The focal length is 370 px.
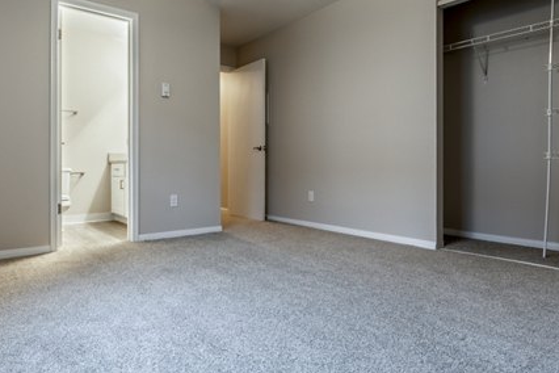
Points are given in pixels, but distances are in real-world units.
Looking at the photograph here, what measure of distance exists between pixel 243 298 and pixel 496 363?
43.5 inches

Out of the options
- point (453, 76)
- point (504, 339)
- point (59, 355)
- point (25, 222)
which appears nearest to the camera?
point (59, 355)

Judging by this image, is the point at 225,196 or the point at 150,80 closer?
the point at 150,80

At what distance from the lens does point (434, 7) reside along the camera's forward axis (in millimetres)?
3241

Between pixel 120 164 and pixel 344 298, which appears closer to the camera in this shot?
pixel 344 298

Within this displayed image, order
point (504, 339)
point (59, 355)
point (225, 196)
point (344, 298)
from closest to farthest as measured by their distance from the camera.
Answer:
point (59, 355)
point (504, 339)
point (344, 298)
point (225, 196)

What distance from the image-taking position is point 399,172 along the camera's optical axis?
139 inches

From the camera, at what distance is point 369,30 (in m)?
3.70

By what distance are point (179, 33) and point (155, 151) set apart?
122 cm

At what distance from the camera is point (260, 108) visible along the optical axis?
482 centimetres

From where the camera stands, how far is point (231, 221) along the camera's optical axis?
4671 mm

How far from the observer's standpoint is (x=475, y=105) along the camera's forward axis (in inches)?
146

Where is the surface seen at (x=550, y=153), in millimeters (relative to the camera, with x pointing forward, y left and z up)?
(3102, -2070, 263)

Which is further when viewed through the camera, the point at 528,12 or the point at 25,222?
the point at 528,12

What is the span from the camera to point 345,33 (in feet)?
12.8

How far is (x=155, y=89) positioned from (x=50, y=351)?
263 cm

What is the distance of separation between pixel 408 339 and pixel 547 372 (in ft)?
1.43

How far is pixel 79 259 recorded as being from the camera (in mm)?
2677

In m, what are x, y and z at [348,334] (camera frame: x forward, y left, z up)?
(1.60, -0.28, -0.61)

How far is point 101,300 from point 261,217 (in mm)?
3029

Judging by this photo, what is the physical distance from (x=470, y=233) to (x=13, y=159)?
4.07 meters

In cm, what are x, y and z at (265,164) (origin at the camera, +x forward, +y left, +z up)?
(486, 20, 29)

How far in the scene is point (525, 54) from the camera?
11.2ft
